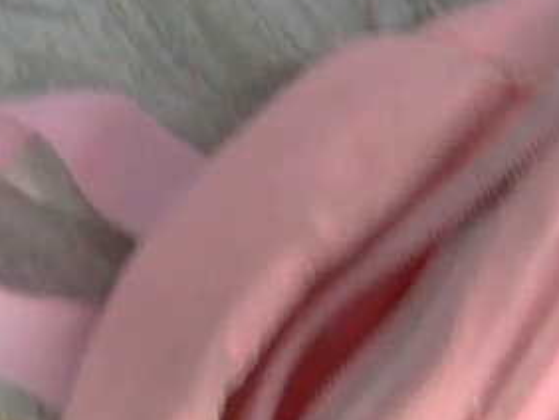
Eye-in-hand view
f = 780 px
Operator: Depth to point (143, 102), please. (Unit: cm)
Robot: around 18 centimeters
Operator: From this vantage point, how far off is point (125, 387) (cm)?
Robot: around 13 centimeters
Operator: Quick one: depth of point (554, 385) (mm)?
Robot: around 132 millimeters
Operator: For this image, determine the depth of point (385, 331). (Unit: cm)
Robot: around 14 centimeters
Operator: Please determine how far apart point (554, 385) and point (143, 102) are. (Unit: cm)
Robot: around 11 centimeters
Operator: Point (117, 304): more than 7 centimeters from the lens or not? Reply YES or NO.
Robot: YES
